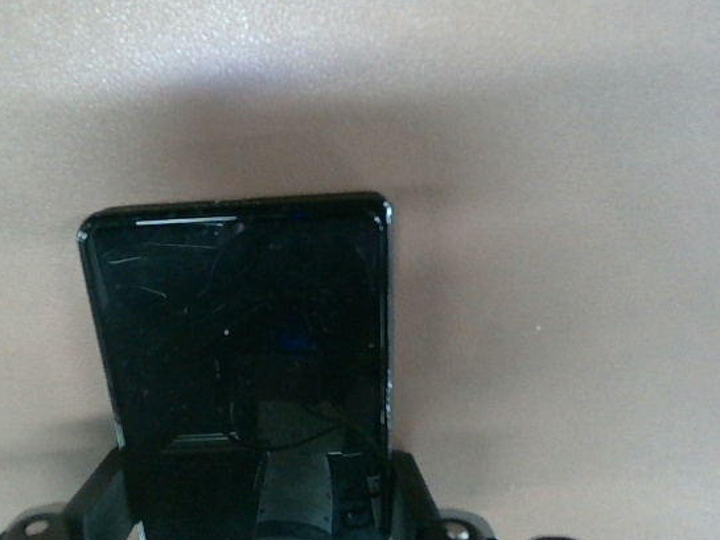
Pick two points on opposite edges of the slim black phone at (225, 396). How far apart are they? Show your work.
Physical size ≈ 7.0 cm
Opposite edges: (112, 398), (390, 395)
Apparent size = √((390 - 112)² + (398 - 395)²) = 278 px
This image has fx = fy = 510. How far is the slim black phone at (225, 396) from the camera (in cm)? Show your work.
Depth = focal length × physical size / apparent size = 510 × 7.0 / 278 = 12.8 cm
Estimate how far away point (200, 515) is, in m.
0.137
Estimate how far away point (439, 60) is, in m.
0.112
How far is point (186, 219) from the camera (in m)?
0.114
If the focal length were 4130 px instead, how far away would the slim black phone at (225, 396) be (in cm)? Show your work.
Depth = focal length × physical size / apparent size = 4130 × 7.0 / 278 = 104.0 cm
